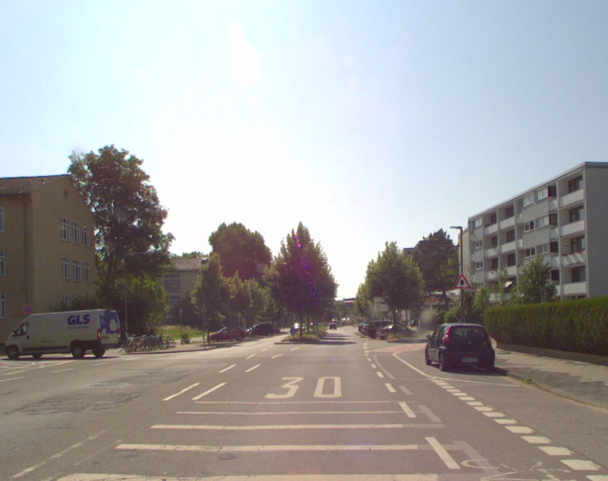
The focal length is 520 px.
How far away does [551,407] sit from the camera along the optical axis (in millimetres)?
8491

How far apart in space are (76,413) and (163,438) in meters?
3.12

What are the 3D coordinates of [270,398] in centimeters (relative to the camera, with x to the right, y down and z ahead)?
(-69, 321, 1031)

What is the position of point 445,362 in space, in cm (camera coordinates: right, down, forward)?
(430, 364, 1517)

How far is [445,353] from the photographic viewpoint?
1517 centimetres

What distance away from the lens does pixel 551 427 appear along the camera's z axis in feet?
22.1

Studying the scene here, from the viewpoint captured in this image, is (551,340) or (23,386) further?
(551,340)

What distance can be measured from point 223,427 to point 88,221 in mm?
51460

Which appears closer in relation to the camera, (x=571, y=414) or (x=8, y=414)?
(x=571, y=414)

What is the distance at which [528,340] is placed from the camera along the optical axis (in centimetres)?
2003

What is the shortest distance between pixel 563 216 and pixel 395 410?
4588 cm

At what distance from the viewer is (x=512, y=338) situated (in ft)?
71.7

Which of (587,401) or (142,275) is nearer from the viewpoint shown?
(587,401)

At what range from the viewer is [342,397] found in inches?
395

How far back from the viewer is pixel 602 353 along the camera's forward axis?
48.0 feet

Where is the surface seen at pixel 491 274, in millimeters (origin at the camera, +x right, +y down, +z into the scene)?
(22533, 4228, 61584)

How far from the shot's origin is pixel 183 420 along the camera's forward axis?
26.0 ft

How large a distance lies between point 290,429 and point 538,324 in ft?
47.0

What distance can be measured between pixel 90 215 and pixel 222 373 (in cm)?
4422

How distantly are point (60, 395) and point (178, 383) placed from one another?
9.23 feet

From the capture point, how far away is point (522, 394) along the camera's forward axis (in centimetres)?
1029

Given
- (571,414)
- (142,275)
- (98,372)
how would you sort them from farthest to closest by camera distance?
(142,275) > (98,372) > (571,414)

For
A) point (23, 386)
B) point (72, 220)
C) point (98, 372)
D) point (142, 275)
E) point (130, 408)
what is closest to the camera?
point (130, 408)
